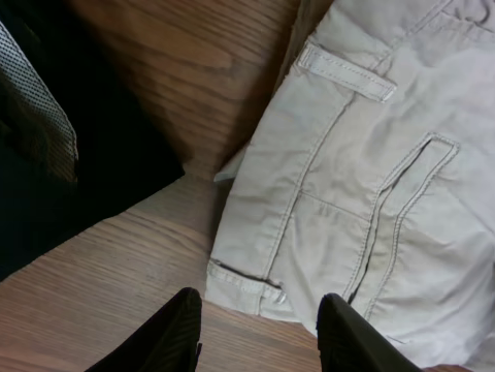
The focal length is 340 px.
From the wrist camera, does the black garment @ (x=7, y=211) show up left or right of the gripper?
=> Left.
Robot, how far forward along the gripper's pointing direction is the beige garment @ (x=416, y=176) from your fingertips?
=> 11.7 cm more.
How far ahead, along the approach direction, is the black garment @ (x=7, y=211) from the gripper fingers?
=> Estimated 7.8 cm.
